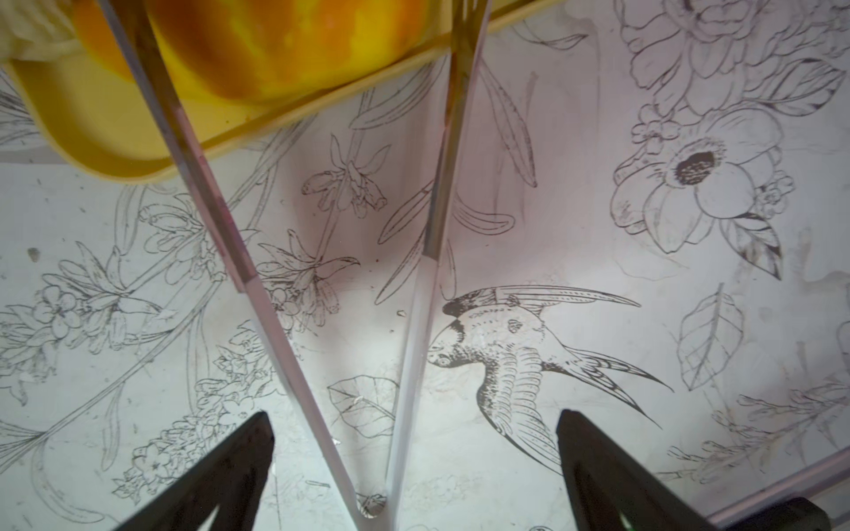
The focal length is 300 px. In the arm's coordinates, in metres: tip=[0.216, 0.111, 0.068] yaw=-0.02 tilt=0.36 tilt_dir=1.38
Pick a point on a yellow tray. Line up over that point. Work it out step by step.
Yellow tray: at (86, 107)
Where the gripper would land: (411, 348)
Offset right in the picture ~ -0.140 m
Offset up in the picture ~ 0.106 m
Picture right, in the arm's axes = (cos(yaw), sin(yaw)) = (cos(-0.02), sin(-0.02)) = (1.000, -0.020)
Picture up, in the arm's axes = (-sin(yaw), cos(yaw)) = (0.020, 1.000)
Move = offset right * picture right + offset up * picture up = -0.140 * (1.000, -0.020) + 0.106 * (0.020, 1.000) = (-0.138, 0.109) m
New position = tip + move = (0.216, 0.111) + (-0.138, 0.109) = (0.078, 0.220) m
Distance to move = sqrt((-0.138)**2 + 0.109**2) = 0.176 m
Already lined up (within 0.02 m)? 0.176 >= 0.02, so no
